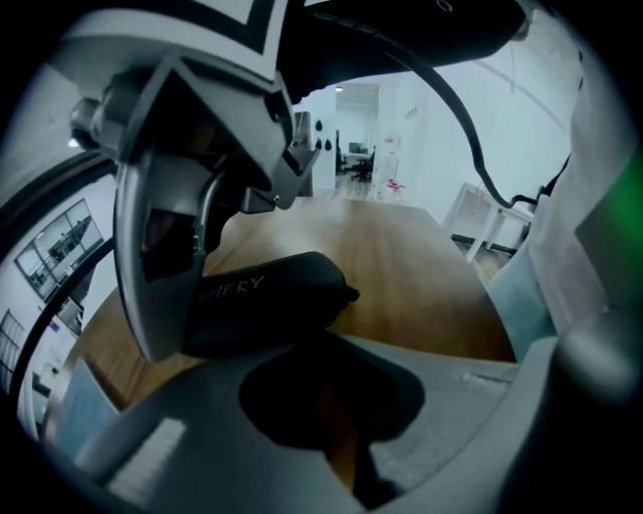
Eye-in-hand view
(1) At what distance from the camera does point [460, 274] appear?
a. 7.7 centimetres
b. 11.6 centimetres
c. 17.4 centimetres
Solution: c
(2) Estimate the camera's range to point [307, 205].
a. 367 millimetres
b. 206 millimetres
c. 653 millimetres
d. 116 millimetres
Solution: a
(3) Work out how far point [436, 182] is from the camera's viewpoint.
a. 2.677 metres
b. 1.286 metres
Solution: b
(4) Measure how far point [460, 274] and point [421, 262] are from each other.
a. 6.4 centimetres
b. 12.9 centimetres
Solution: a
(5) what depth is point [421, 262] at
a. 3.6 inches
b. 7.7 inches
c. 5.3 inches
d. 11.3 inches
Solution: b
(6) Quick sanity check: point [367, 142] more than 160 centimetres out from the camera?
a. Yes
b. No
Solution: a
